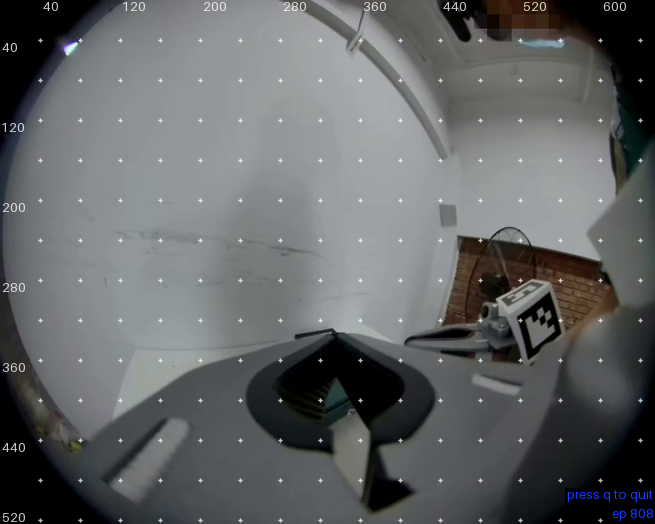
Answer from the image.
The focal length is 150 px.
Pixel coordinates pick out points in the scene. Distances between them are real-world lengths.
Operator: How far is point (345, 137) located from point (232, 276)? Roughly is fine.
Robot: 22 inches
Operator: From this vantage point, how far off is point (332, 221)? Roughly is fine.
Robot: 19 inches
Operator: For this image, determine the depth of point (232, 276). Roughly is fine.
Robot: 13 inches
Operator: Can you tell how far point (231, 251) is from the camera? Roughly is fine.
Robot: 13 inches
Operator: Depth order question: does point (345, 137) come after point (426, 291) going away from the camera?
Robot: no
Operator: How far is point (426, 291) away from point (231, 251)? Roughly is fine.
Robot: 58 inches
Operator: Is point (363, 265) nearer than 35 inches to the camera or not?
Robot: yes
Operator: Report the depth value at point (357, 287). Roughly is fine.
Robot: 24 inches
